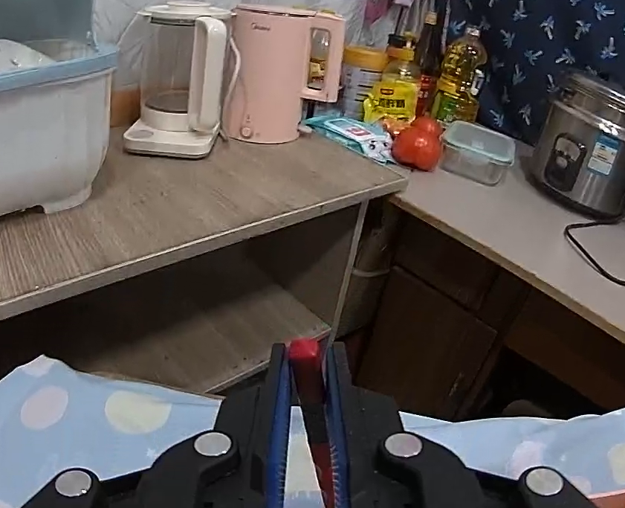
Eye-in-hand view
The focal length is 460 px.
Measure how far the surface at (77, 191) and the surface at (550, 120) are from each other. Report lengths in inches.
33.4 inches.

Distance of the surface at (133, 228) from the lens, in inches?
19.4 inches.

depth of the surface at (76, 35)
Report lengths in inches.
19.4 inches.

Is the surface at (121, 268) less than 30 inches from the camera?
Yes.

